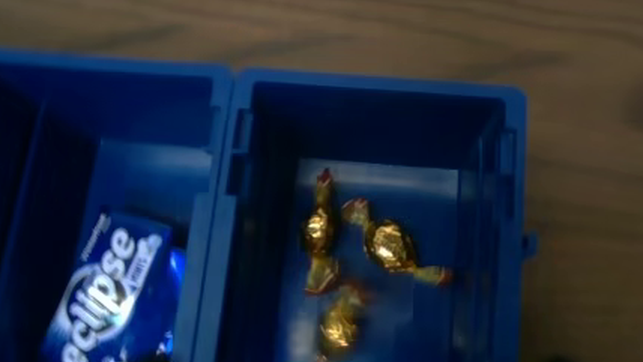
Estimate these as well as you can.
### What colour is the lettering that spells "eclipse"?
The lettering is white.

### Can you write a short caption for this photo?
Sweets in shiny twisted wrappers and a pack of Eclipse mints sit in separate compartments of an open box.

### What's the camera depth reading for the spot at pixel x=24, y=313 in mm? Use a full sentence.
The spot at pixel x=24, y=313 has a depth from the camera of 212 mm.

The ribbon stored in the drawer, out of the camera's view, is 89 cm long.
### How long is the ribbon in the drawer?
89 cm

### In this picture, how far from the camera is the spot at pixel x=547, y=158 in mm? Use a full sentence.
The distance from the camera to the spot at pixel x=547, y=158 is 241 mm.

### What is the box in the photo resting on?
The box is resting on a brown surface with a wood grain.

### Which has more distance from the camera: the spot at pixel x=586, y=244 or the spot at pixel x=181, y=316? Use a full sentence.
Looking at the spot at pixel x=181, y=316 and the spot at pixel x=586, y=244, the one further back is the spot at pixel x=586, y=244.

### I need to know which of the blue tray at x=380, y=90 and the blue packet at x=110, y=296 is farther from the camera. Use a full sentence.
As for the blue tray at x=380, y=90 and the blue packet at x=110, y=296, the farther away is the blue packet.

